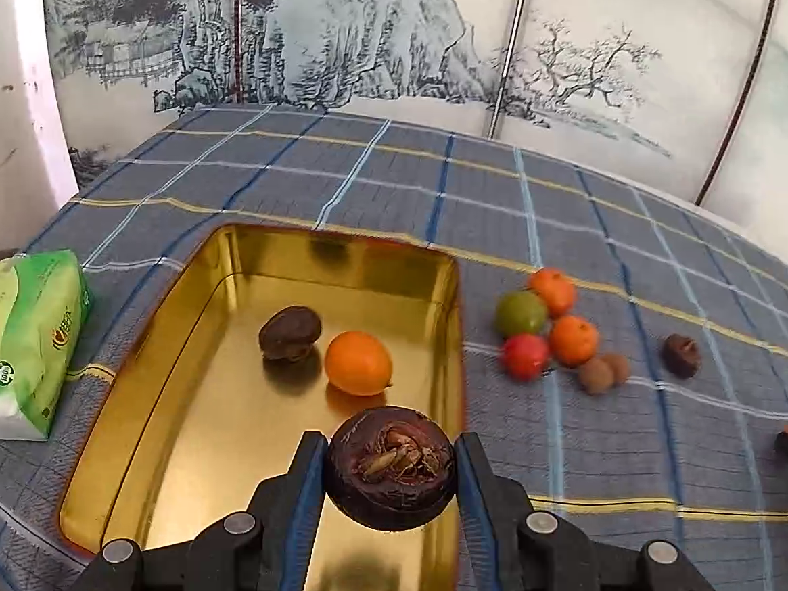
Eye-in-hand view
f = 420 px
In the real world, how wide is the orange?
It's about 39 mm across.
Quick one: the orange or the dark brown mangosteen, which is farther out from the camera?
I'd go with the orange.
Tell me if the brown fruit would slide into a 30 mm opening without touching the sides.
no
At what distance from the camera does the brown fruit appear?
Estimated at 245 mm.
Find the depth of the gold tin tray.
224 mm, roughly.
